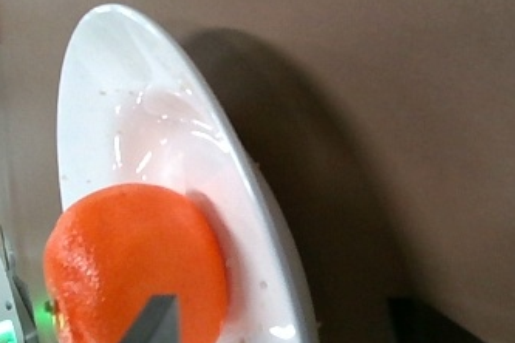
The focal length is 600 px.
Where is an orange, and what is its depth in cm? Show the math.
Pixel: (130, 243)
Edges: (44, 264), (226, 282)
Span in the image = √((226 − 44)² + (282 − 264)²) = 183 px
Real span ≈ 6.5 cm
Depth = focal length × real span ÷ span in the image = 600 × 6.5 ÷ 183 = 21.3 cm
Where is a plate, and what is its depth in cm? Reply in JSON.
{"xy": [141, 119], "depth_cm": 24.9}
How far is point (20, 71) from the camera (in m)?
0.53
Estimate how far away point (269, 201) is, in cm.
17.3
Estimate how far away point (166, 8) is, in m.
0.25
